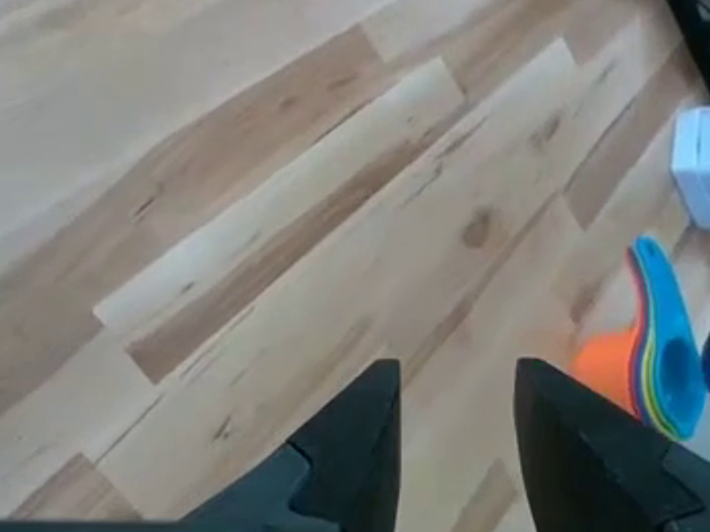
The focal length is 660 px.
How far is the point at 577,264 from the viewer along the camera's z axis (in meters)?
0.494

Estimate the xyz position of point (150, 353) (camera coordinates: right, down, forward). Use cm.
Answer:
(-9.2, 4.0, 30.2)

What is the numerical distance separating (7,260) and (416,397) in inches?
8.78

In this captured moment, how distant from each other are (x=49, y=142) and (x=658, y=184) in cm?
50.5

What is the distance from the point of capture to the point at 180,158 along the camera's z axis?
12.81 inches

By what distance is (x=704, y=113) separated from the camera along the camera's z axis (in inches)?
23.53

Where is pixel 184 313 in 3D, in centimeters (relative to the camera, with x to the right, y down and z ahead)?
(-7.9, 2.3, 31.4)

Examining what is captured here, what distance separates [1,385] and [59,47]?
0.149 m

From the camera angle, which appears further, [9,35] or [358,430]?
[9,35]

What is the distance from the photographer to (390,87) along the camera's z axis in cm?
41.2

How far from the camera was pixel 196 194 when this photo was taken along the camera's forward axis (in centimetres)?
32.7

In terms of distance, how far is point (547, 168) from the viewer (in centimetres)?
49.1

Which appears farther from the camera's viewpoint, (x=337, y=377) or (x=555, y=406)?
(x=337, y=377)

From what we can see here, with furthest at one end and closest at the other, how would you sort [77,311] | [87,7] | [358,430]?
[87,7]
[77,311]
[358,430]

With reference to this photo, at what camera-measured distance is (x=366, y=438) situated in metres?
0.075

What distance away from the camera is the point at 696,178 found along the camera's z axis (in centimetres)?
58.5

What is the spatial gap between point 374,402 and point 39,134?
0.843ft

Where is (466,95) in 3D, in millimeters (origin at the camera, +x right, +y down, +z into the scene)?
(79, -118, 452)

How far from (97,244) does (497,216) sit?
262mm

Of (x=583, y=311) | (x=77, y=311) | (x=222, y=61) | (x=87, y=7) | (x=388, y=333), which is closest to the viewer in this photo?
(x=77, y=311)

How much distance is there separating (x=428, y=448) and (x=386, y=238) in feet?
0.417

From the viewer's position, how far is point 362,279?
0.376 metres

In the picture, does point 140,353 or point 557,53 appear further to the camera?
point 557,53
